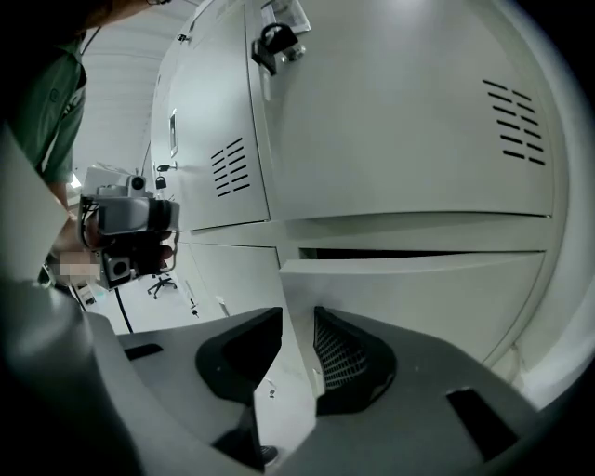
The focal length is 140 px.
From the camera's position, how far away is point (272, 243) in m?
0.16

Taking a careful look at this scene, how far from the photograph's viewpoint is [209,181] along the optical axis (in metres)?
0.18

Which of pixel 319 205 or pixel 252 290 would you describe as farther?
pixel 252 290

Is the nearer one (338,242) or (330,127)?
(330,127)

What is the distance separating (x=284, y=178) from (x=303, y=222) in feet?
0.15

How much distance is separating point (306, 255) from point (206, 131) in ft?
0.72

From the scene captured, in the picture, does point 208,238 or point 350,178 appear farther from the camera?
point 208,238

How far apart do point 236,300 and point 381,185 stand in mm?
298

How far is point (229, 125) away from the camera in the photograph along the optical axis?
0.429ft

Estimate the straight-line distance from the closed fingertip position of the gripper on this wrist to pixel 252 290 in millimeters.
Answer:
129

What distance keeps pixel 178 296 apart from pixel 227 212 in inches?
95.66

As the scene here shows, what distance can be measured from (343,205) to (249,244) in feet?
0.41

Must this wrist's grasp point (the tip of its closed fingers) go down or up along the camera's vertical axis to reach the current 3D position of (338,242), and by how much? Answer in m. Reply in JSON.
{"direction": "up", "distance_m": 0.051}

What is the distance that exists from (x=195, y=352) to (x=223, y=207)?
17.7cm

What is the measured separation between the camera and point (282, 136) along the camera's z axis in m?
0.11

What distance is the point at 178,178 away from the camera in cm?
22.9

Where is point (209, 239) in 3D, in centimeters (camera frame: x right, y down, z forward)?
(-15.9, 0.0, 23.0)

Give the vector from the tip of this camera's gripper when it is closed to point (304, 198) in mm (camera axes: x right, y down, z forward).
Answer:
(12, -89, 14)

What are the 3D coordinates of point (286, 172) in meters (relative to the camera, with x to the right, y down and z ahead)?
(-0.010, -0.061, 0.120)

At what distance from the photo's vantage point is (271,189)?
13.4 centimetres

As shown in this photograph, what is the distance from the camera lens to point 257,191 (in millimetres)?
143

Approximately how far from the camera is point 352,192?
3.93 inches

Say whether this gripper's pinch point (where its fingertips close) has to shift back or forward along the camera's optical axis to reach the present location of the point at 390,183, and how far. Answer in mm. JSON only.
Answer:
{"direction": "back", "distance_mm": 22}

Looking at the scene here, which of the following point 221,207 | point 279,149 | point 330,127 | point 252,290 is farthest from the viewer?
point 252,290

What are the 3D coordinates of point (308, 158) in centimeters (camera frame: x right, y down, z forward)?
(0.8, -6.7, 10.6)

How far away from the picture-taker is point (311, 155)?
10.4cm

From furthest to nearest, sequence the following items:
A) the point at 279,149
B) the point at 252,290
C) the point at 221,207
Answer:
the point at 252,290
the point at 221,207
the point at 279,149
